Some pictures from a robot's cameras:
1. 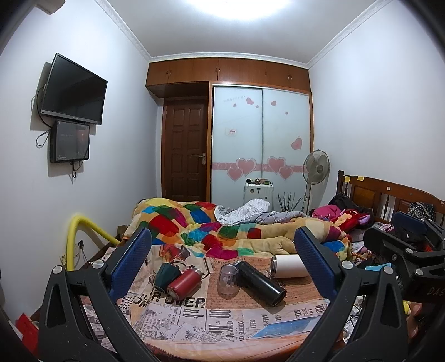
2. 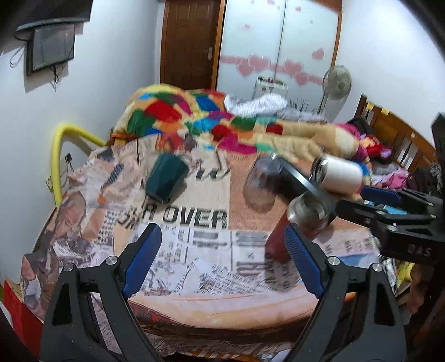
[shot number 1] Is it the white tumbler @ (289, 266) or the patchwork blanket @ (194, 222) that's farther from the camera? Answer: the patchwork blanket
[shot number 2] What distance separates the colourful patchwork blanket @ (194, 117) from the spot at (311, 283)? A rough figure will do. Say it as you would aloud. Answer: ninety-one centimetres
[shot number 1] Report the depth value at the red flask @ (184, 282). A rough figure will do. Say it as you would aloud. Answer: forty-four centimetres
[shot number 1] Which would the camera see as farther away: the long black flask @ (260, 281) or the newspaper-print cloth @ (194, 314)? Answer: the long black flask
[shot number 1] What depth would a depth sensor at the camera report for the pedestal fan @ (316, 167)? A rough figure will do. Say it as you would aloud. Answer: one hundred eighty-four centimetres
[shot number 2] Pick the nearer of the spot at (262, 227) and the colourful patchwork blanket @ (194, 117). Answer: the spot at (262, 227)
